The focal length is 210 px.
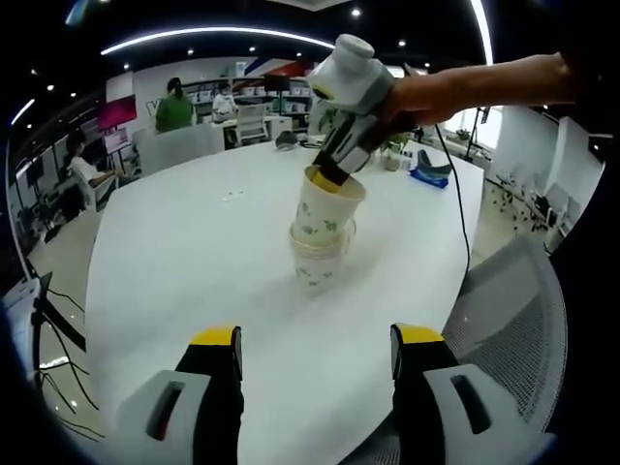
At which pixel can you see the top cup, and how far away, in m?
(325,211), 0.219 m

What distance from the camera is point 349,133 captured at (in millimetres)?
212

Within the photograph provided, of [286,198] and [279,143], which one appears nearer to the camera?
[286,198]

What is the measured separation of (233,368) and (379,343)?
23.3cm

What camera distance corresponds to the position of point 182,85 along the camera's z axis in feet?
8.990

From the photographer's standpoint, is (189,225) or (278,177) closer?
(189,225)

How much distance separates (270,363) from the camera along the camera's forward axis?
213mm

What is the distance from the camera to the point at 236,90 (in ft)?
12.133

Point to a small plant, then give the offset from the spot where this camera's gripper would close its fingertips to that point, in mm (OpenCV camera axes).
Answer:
(392, 155), offset (342, -389, 691)

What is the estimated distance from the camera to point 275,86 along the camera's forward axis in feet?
9.990

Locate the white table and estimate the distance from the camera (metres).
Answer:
(194, 262), 0.340 metres

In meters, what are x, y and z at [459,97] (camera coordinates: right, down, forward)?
(0.166, -0.156, 0.153)

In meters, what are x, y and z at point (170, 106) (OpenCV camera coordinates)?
(-1.497, -1.289, 1.384)

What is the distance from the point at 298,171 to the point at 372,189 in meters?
0.277

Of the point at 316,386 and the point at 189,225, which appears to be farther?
the point at 189,225

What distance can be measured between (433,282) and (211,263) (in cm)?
41.5

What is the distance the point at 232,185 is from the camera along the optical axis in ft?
2.019

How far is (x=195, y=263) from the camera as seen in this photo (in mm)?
337

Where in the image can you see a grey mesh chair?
(513, 320)

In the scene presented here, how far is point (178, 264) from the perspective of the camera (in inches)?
12.93

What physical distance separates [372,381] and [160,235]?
0.520 m
